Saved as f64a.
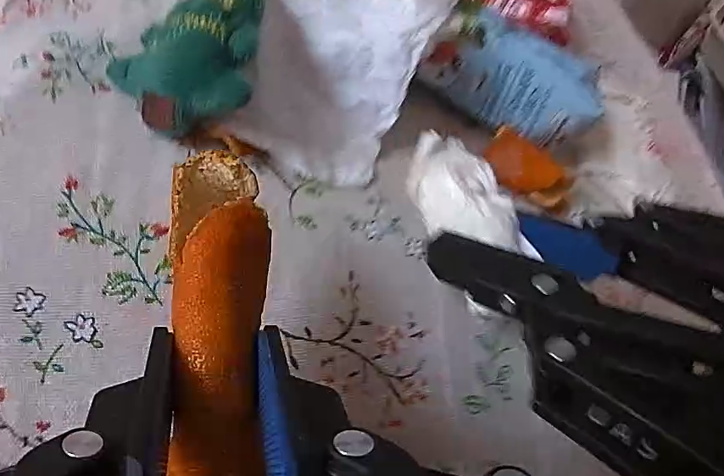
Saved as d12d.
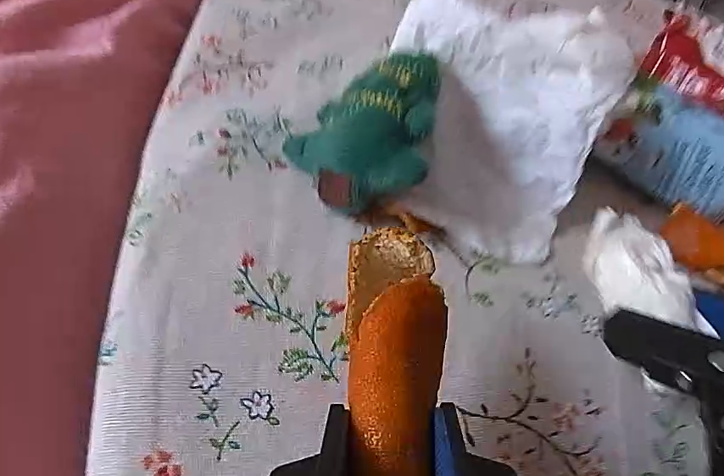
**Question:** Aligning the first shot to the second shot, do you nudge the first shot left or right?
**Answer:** Right

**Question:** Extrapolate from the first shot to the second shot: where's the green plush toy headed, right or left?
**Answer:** Right

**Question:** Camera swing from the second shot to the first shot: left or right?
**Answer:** Right

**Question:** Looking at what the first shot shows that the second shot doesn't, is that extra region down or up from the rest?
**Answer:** Down

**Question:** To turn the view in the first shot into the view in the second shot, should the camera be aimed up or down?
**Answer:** Up

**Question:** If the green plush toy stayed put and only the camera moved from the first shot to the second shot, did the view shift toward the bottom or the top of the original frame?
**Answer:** The top

